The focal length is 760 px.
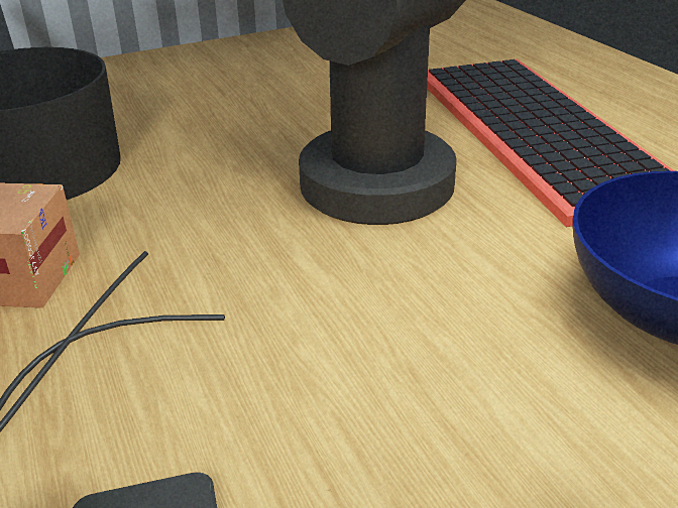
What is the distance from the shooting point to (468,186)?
69.7 centimetres

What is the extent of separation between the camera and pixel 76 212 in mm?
672

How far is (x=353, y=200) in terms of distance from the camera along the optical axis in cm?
63.1

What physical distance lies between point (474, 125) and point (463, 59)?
0.771 feet

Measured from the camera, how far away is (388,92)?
1.991ft

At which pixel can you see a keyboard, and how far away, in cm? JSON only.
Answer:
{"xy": [539, 131], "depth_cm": 75.4}

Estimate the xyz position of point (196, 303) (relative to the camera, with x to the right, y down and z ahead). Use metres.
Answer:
(-0.105, 0.037, 0.556)

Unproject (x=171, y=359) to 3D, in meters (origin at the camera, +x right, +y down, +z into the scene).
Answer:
(-0.112, 0.071, 0.505)

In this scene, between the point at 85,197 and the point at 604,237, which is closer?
the point at 604,237

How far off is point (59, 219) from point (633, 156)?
0.506 metres

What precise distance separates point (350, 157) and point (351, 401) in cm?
24.8

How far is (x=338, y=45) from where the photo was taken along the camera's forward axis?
57.8 centimetres

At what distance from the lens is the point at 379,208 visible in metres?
0.631

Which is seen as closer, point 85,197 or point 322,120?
point 85,197

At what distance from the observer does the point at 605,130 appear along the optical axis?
753mm

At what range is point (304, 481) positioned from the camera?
41.8cm

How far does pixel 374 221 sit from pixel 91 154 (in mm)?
272

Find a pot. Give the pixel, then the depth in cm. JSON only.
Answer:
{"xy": [22, 135], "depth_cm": 64.2}

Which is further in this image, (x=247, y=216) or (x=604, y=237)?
(x=247, y=216)
